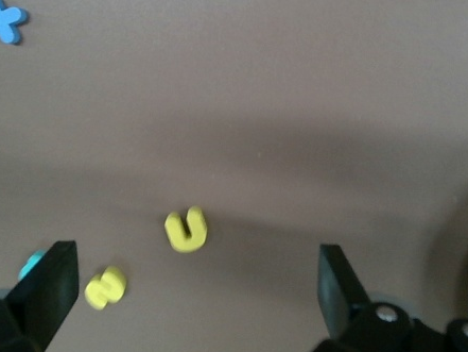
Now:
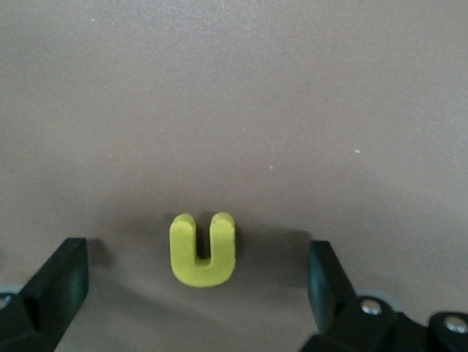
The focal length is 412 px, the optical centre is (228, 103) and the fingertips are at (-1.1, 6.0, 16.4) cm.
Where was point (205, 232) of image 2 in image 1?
[187, 218]
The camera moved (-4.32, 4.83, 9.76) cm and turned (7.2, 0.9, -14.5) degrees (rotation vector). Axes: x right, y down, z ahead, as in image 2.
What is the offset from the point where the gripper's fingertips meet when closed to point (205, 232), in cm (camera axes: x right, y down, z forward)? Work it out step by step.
Match in image 1: (187, 218)
Lens distortion: small
Corrected for the turn = (187, 218) rotated by (-7.2, -0.9, 14.5) degrees = (143, 260)
Disparity in x = 143 − 205 = -62 px
Pixels from centre = 143 − 228 = -85 px
Depth = (focal length × move right − pixels from centre × move ahead) / disparity = (412 × (-4.32) − (-85) × 9.76) / (-62) = (-1779.84 − (-829.6)) / (-62) = -950.24 / (-62) = 15.3 cm
Right of the camera = (x − centre x) × depth / focal length = (205 − 228) × 15.3 / 412 = -0.9 cm
Down from the camera = (y − centre y) × depth / focal length = (232 − 103) × 15.3 / 412 = 4.8 cm
Offset = (right, down, depth) − fingertips = (-0.9, 4.8, 15.3) − (-1.1, 6.0, 16.4) = (0.2, -1.2, -1.1) cm
Is that point where the fingertips would close? maybe
